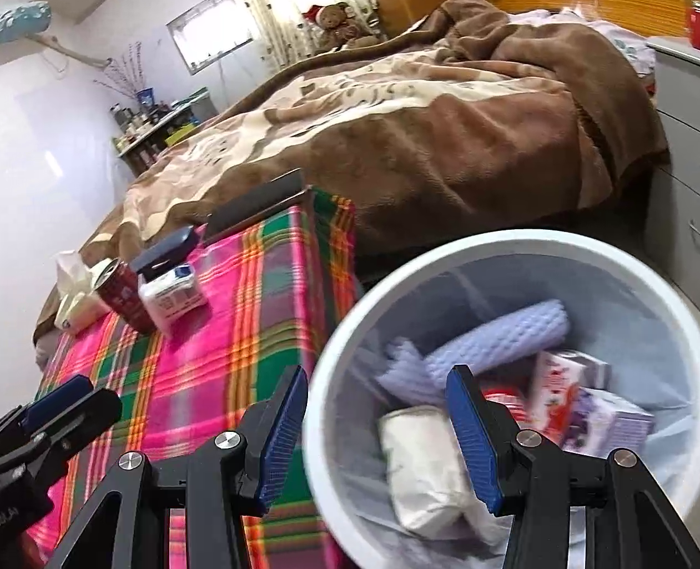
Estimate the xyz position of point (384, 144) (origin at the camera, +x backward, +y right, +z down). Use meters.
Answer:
(-0.571, 0.058, -0.248)

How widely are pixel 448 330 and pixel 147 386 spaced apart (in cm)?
28.4

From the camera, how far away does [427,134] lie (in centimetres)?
56.0

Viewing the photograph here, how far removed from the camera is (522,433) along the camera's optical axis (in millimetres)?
73

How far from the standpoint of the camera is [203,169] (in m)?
0.935

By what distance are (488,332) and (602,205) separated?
0.521 meters

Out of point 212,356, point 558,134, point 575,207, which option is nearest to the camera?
point 212,356

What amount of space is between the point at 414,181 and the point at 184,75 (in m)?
2.525

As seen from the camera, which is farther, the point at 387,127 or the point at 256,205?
the point at 387,127

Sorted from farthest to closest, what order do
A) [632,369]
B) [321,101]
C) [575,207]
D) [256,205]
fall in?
[321,101]
[575,207]
[256,205]
[632,369]

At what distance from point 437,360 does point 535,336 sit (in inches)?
2.85

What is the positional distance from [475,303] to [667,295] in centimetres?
14.9

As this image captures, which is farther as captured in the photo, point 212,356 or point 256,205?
point 256,205

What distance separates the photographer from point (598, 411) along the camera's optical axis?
0.151 metres

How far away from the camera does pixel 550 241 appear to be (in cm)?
20.4

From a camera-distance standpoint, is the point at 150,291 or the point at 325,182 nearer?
the point at 150,291

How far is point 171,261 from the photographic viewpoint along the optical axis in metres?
0.428

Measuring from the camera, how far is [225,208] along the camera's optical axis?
0.458 meters

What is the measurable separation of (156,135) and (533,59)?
2484mm

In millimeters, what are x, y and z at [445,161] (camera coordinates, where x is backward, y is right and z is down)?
(-548, 162, -212)

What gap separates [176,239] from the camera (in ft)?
1.410

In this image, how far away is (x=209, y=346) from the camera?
0.281 m

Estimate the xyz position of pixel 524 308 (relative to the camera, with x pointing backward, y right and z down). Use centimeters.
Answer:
(-24.2, 13.6, 1.8)
